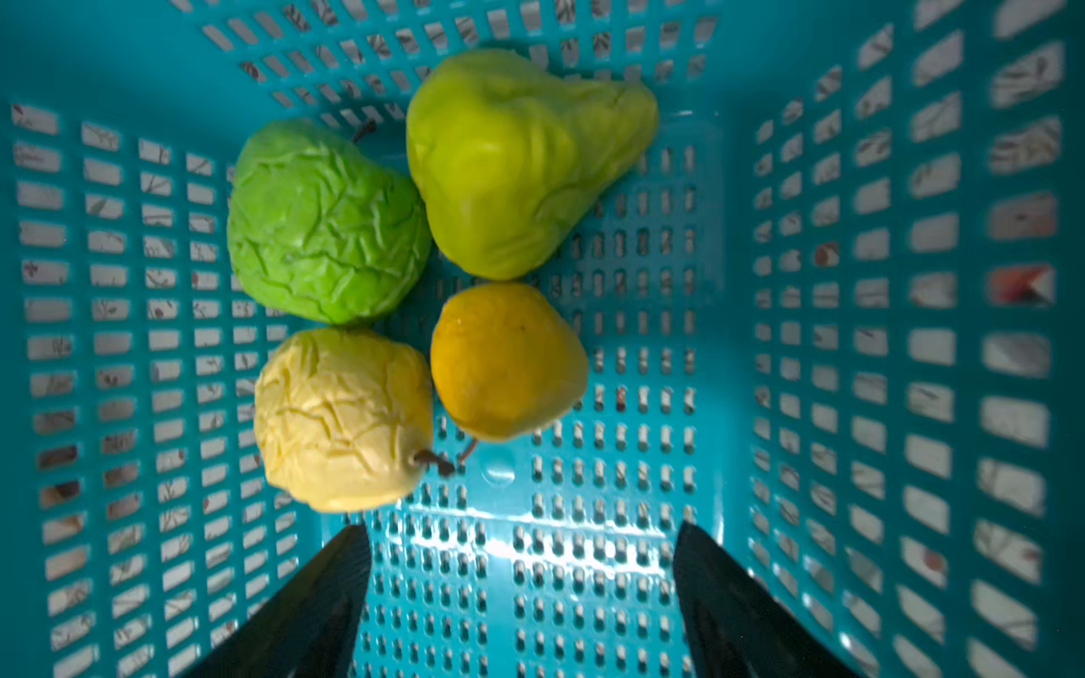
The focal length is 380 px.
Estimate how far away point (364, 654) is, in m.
0.20
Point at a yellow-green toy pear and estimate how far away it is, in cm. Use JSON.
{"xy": [510, 159], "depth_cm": 10.1}
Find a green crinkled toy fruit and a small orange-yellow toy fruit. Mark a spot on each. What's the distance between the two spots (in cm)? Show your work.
Green crinkled toy fruit: at (325, 224), depth ≈ 11.7 cm
Small orange-yellow toy fruit: at (507, 360), depth ≈ 12.0 cm
Gap in the image plane ≈ 6.8 cm
Depth gap = 12.0 - 11.7 = 0.3 cm
Straight-line distance = √(gap in the image plane² + depth gap²) = √(6.8² + 0.3²) = 6.8 cm
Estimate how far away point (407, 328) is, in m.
0.18
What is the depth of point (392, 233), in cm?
12.9
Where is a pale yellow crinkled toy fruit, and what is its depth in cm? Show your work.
Location: (343, 417)
Edges: (254, 425), (432, 414)
Size in pixels = √((432 - 254)² + (425 - 414)²) = 178 px
Actual size ≈ 5.9 cm
Depth = focal length · actual size / size in pixels = 380 · 5.9 / 178 = 12.6 cm
